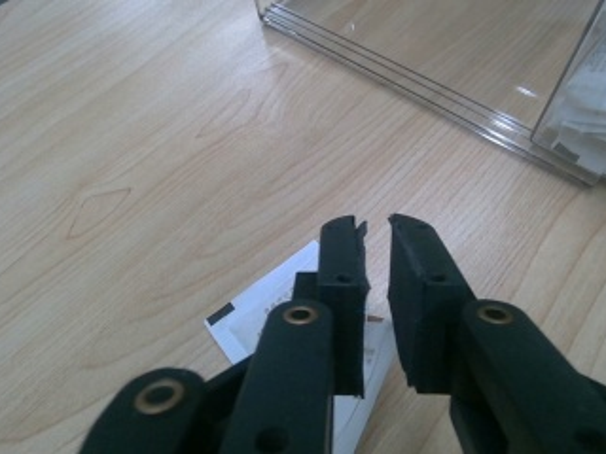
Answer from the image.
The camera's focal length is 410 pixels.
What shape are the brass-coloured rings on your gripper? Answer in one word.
Round

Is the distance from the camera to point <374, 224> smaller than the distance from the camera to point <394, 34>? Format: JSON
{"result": true}

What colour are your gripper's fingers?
Black, or very dark

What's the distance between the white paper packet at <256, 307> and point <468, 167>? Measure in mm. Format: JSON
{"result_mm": 103}

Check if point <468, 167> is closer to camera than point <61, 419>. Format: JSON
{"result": false}

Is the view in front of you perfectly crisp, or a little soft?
It's a little soft, with the nearest parts of the gripper looking blurry.

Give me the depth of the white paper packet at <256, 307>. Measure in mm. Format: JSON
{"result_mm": 149}

